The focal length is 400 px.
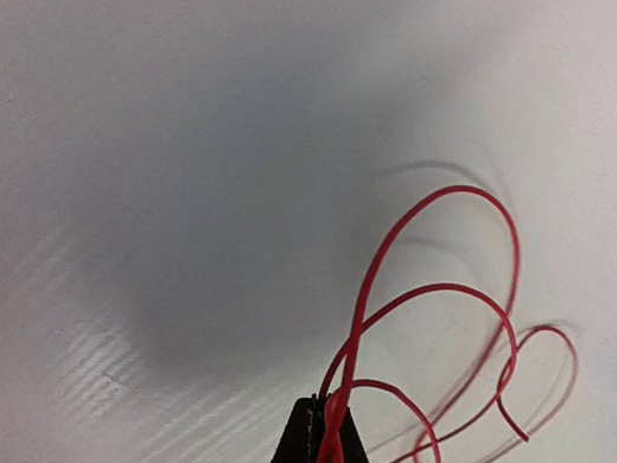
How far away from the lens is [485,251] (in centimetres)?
13.0

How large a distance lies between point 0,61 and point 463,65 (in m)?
0.13

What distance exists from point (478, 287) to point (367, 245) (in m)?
0.05

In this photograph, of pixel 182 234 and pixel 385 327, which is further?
pixel 385 327

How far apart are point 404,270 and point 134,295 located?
0.08 metres

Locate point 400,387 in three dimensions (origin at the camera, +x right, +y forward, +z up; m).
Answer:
(0.033, 0.136, -0.056)

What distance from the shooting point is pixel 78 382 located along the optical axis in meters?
0.10

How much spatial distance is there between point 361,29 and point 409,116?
28mm

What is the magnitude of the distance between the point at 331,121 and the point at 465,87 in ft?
0.15

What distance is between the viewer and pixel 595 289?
6.31 inches

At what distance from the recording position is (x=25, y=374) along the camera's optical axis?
0.315 ft

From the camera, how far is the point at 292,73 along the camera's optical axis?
0.10 metres

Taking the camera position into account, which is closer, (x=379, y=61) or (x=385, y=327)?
(x=379, y=61)

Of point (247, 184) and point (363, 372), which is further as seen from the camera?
point (363, 372)

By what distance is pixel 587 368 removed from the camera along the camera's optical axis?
181mm

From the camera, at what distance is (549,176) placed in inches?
5.13

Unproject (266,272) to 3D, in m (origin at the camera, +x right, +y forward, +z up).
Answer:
(-0.011, 0.109, -0.011)

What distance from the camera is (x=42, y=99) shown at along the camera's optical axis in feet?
0.26

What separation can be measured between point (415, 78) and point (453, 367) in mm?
105

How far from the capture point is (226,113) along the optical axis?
9.4cm

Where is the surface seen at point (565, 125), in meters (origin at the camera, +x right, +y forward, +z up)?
(0.096, 0.126, 0.039)
